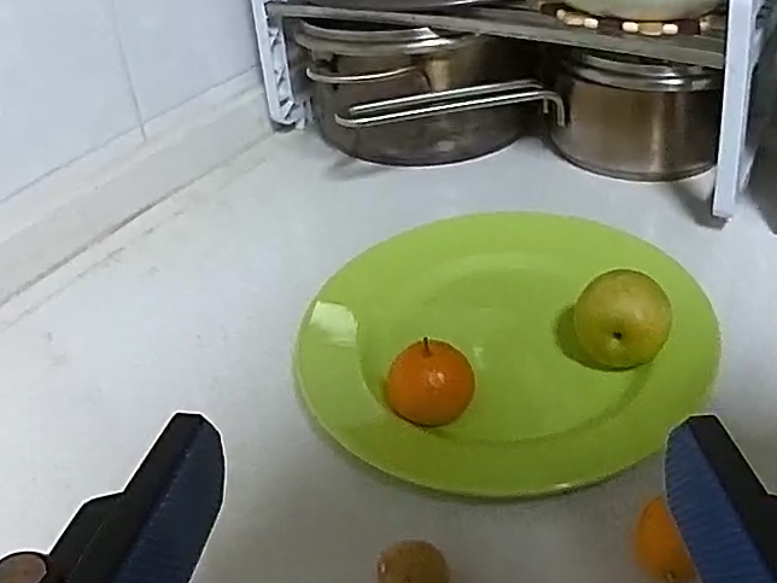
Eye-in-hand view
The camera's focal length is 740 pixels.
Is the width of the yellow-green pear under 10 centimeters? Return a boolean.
true
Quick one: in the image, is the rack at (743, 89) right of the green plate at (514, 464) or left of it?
right
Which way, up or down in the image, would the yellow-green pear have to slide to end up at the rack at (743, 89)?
up
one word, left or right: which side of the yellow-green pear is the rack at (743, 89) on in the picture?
right
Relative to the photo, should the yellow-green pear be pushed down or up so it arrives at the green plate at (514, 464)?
down
